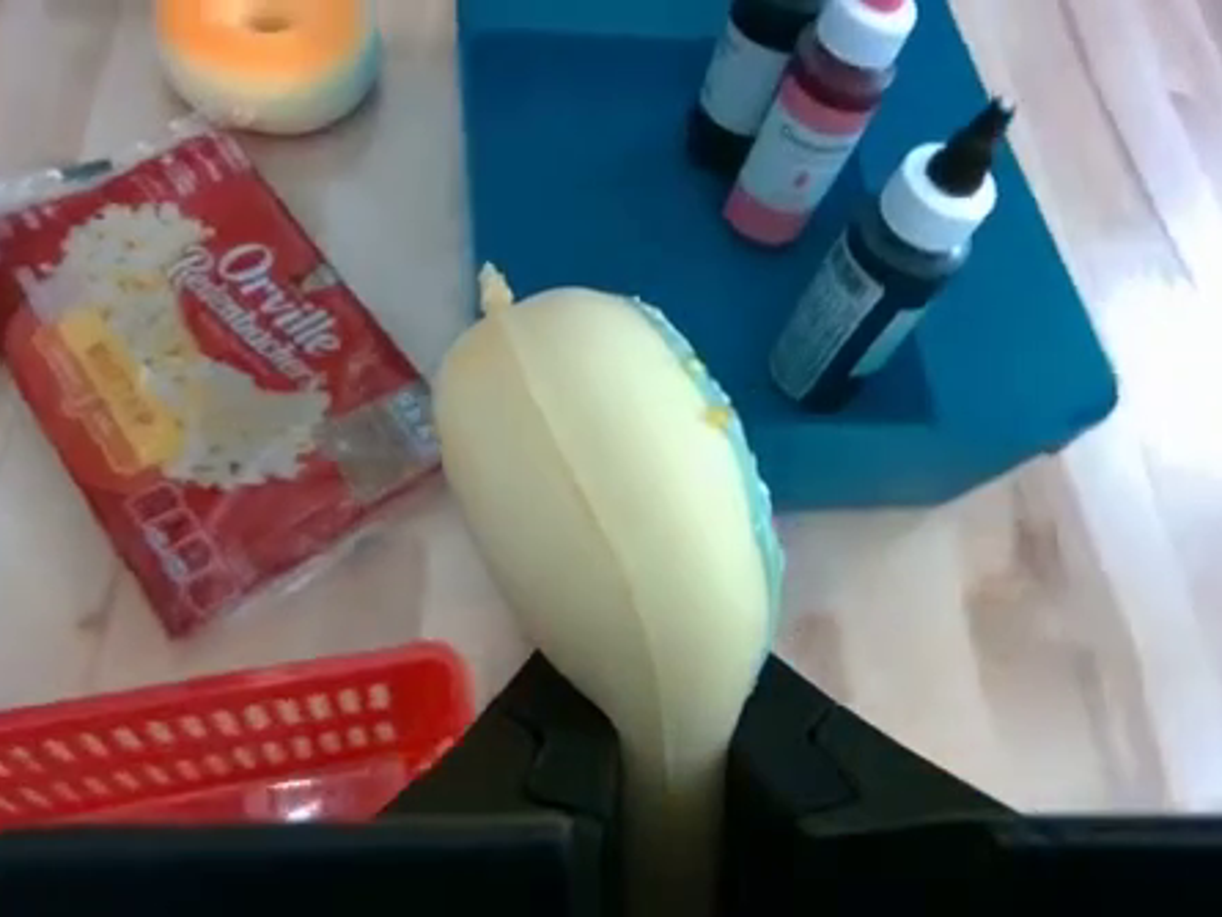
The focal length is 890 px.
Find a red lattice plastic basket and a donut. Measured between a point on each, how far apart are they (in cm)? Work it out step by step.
Red lattice plastic basket: pixel (295, 742), depth ≈ 22.1 cm
Donut: pixel (273, 59), depth ≈ 31.9 cm
Gap in the image plane ≈ 22.1 cm
Depth gap = 31.9 − 22.1 = 9.8 cm
Total distance = √(gap in the image plane² + depth gap²) = √(22.1² + 9.8²) = 24.2 cm
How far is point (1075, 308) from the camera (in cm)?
26.7
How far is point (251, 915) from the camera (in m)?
0.033
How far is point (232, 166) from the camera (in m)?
0.305
